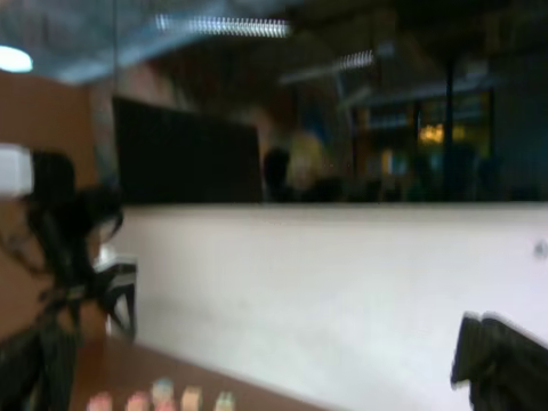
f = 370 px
<question>Distance of the spot at [260, 323] from the lens?</question>
<answer>Its depth is about 0.80 m.</answer>
<question>For the log: distance between the spot at [506, 31] and the spot at [472, 82]?</question>
<answer>Approximately 0.26 m.</answer>
<question>The spot at [362, 79] — depth?</question>
<answer>The spot at [362, 79] sits about 2.17 m away.</answer>
